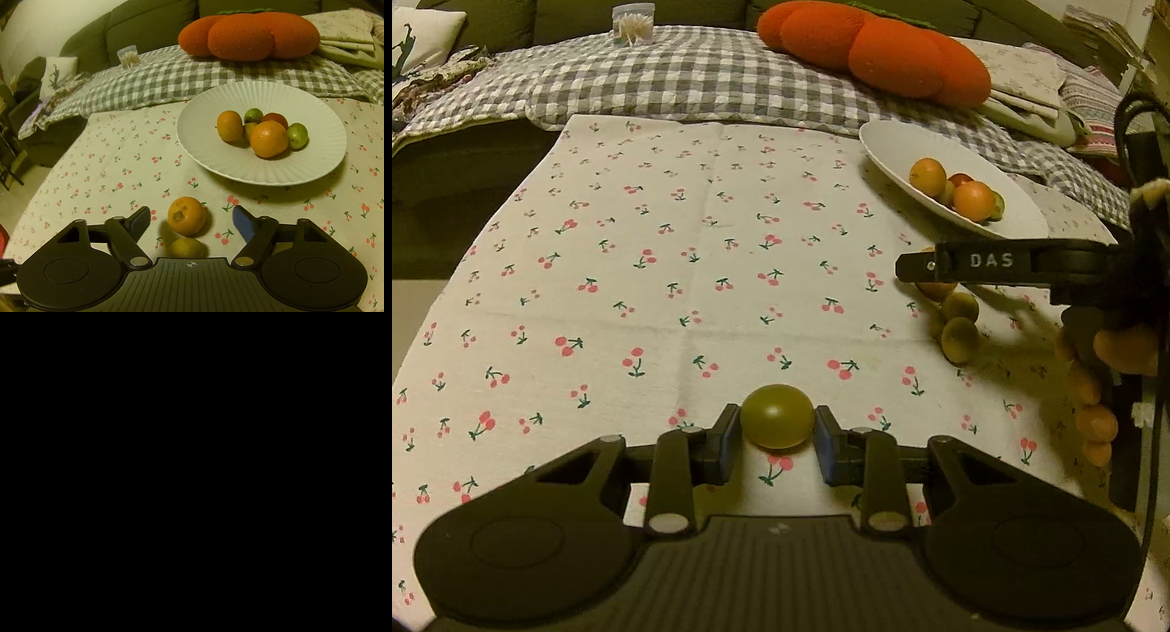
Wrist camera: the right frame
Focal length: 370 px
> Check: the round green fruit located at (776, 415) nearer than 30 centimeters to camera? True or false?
True.
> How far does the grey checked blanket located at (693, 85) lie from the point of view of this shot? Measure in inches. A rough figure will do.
14 inches.
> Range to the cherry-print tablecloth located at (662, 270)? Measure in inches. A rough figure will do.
9 inches.
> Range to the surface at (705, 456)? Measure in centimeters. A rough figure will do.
10 centimeters.
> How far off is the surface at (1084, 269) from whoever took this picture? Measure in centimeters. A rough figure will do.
12 centimeters.
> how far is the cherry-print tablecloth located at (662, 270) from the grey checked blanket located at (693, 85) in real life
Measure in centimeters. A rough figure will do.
28 centimeters.
